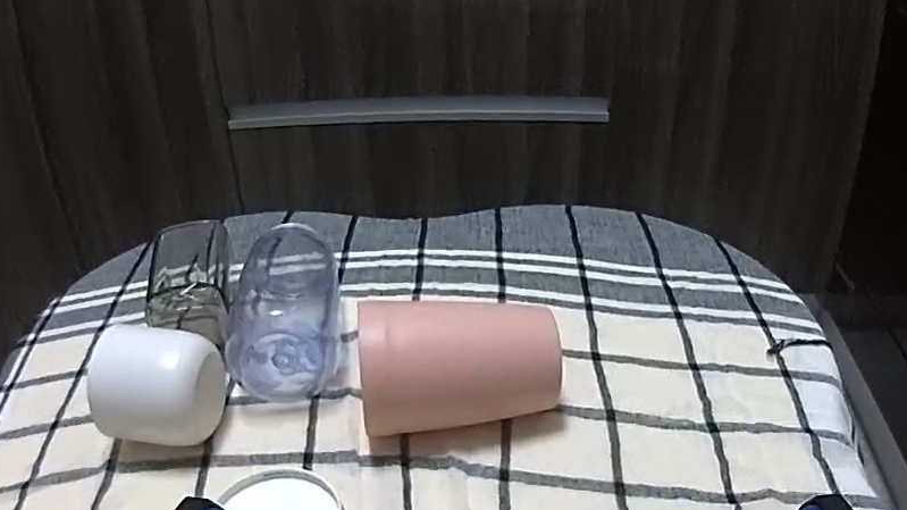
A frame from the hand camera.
Starting from the middle of the photo, should the arm slide right or left to touch the white cup @ [157, 385]?
Answer:
left
Reading across the image the way English is read, which one comes later, the pink cup @ [441, 365] or the white cup @ [157, 385]?
Answer:
the pink cup
